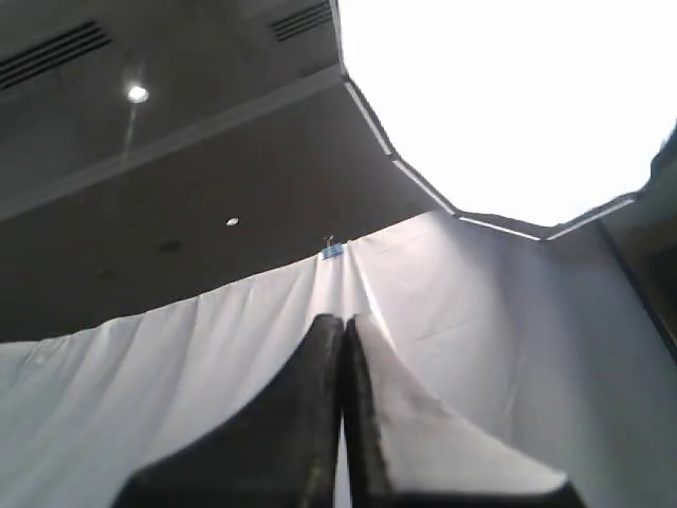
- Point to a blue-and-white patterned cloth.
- No blue-and-white patterned cloth in view
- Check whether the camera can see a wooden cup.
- No
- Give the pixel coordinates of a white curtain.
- (212, 372)
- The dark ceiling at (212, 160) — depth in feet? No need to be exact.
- 11 feet
